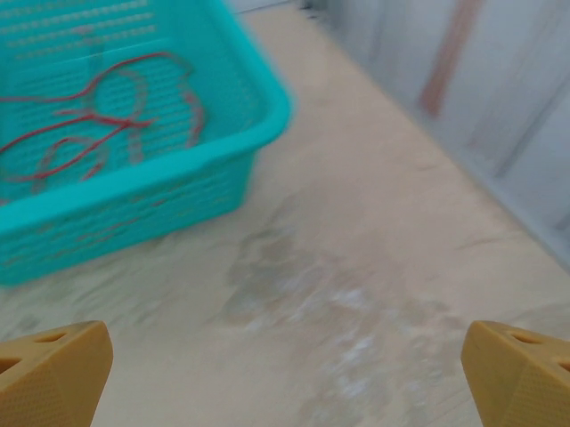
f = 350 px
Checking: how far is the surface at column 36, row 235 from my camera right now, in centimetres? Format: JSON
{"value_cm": 19.6}
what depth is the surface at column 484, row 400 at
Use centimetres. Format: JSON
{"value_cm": 8.5}
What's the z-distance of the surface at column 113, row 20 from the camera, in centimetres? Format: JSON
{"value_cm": 40.3}
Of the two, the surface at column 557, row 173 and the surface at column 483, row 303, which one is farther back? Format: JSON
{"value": "surface at column 557, row 173"}
